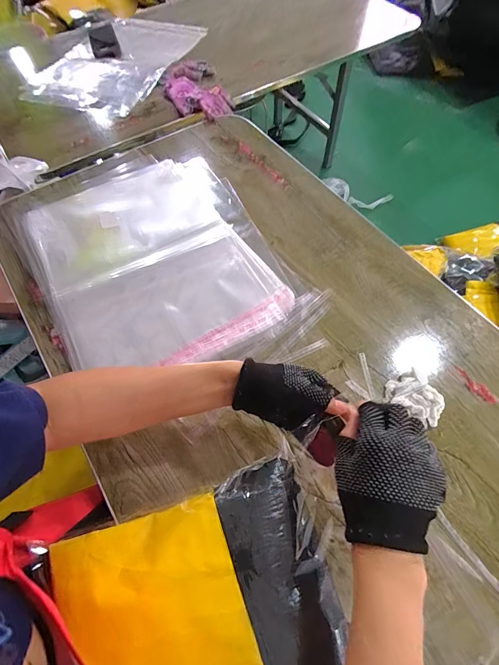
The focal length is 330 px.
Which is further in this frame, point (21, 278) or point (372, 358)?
point (21, 278)

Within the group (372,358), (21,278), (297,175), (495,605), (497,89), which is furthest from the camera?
(497,89)

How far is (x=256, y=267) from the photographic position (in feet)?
1.864

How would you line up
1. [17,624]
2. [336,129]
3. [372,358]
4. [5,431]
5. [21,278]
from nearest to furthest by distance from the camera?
1. [17,624]
2. [5,431]
3. [372,358]
4. [21,278]
5. [336,129]

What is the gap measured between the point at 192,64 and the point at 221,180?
43.7 cm

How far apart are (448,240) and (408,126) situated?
0.700 metres

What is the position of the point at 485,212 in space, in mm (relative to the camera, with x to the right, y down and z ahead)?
(970, -493, 1368)

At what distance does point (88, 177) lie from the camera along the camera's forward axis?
2.378 ft

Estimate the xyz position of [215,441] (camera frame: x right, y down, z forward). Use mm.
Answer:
(-45, 145, 443)

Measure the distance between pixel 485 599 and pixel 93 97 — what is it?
1204 millimetres

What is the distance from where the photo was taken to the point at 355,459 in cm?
28.1

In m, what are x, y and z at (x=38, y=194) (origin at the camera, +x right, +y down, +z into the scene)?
(-0.444, -0.291, 0.700)

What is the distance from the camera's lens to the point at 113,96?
88.2 cm

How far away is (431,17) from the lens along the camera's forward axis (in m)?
1.466

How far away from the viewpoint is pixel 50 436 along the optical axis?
34.3 cm

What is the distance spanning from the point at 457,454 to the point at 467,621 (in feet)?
0.560

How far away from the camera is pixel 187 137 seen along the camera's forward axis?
0.786 m

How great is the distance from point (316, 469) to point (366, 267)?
348 mm

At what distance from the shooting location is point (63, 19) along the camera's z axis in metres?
1.864

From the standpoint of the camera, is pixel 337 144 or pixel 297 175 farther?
pixel 337 144

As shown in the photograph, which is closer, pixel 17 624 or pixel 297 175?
pixel 17 624

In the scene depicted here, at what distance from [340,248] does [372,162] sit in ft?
3.293

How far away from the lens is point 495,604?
1.168 ft
